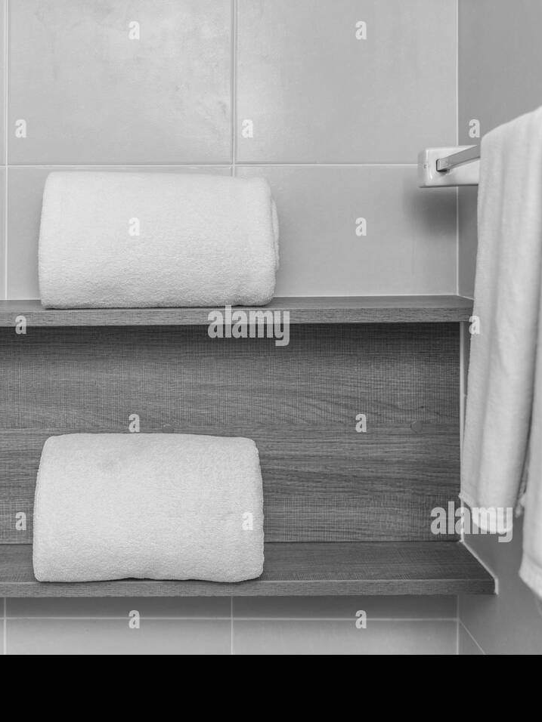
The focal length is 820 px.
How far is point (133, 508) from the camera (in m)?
0.961
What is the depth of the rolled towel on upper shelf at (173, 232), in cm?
95.1
